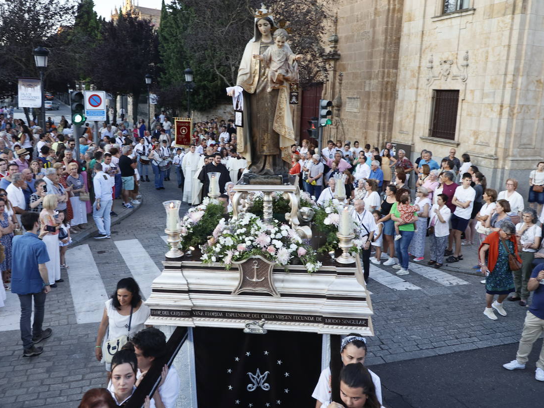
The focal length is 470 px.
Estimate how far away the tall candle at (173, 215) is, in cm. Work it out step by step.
Opposite edges: (172, 200), (172, 231)
Physical size ≈ 33.7 cm
Apparent size = 231 - 200 = 31 px
Depth = focal length × physical size / apparent size = 470 × 33.7 / 31 = 510.9 cm
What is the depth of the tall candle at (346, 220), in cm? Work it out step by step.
Opposite edges: (347, 205), (345, 235)
Physical size ≈ 31.2 cm
Apparent size = √((347 - 345)² + (235 - 205)²) = 30 px
Depth = focal length × physical size / apparent size = 470 × 31.2 / 30 = 488.8 cm
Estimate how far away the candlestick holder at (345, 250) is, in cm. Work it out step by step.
Opposite edges: (347, 234), (345, 264)
Physical size ≈ 31.3 cm
Apparent size = √((347 - 345)² + (264 - 234)²) = 30 px
Depth = focal length × physical size / apparent size = 470 × 31.3 / 30 = 490.4 cm
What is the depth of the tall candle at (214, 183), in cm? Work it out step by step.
Opposite edges: (213, 171), (213, 196)
Physical size ≈ 37.1 cm
Apparent size = 196 - 171 = 25 px
Depth = focal length × physical size / apparent size = 470 × 37.1 / 25 = 697.5 cm
